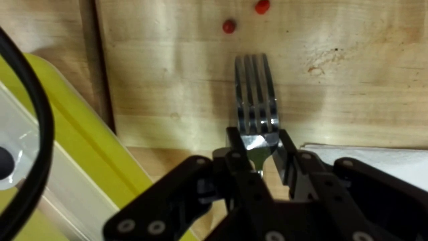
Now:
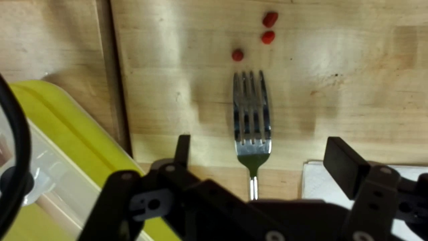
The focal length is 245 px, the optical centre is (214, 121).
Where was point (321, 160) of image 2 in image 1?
[318, 144]
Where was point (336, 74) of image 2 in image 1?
[336, 48]
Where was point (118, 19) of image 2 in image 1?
out of view
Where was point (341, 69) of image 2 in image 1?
[342, 43]
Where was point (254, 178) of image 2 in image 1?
hidden
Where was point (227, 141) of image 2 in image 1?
[217, 122]
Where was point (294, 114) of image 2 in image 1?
[289, 93]
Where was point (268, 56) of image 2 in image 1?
[262, 28]
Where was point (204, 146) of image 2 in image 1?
[193, 128]
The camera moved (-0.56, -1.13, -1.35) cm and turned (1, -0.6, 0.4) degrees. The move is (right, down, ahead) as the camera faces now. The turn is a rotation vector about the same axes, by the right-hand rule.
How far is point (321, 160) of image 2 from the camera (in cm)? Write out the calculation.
Same point in image 1: (318, 144)
Lens distortion: small
With the camera's turn undone = (318, 144) rotated by (-1, 0.6, -0.4) degrees = (321, 148)
Parallax in y = 148 - 160 = -12 px
Pixels from centre = 148 - 121 = 27 px
Depth = (focal length · move down - pixels from centre · move ahead) / parallax = (245 · (-1.13) - 27 · (-1.35)) / (-12) = (-276.85 - (-36.45)) / (-12) = -240.4 / (-12) = 20.0 cm
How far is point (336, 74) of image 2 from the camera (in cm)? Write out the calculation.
Same point in image 1: (336, 48)
Lens distortion: small
With the camera's turn undone = (336, 48) rotated by (-1, 0.6, -0.4) degrees = (338, 51)
Parallax in y = 51 - 74 = -23 px
Pixels from centre = 51 - 121 = -70 px
Depth = (focal length · move down - pixels from centre · move ahead) / parallax = (245 · (-1.13) - (-70) · (-1.35)) / (-23) = (-276.85 - 94.5) / (-23) = -371.35 / (-23) = 16.1 cm
